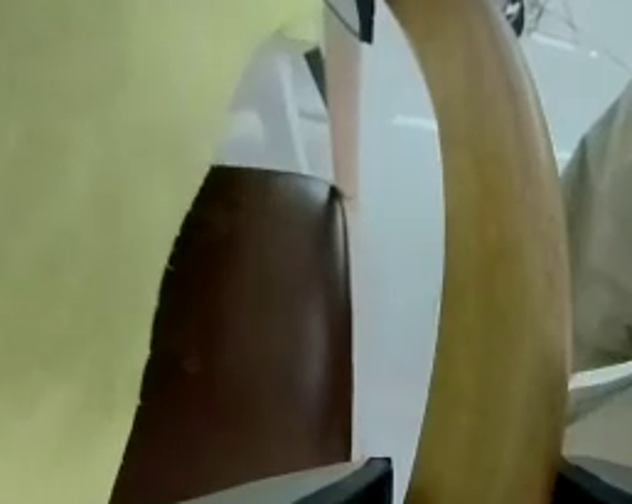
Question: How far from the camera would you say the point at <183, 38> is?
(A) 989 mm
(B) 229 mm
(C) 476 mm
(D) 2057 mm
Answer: (B) 229 mm

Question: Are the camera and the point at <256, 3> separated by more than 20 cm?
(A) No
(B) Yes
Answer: (B) Yes

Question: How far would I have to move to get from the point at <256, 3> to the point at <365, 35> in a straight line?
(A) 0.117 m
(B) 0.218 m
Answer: (B) 0.218 m

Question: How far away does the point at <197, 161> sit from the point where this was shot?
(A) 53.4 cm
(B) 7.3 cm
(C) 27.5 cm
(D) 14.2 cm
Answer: (C) 27.5 cm

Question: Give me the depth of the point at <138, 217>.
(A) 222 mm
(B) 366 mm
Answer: (A) 222 mm

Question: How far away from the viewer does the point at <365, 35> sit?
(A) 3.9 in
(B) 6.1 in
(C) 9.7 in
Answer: (B) 6.1 in

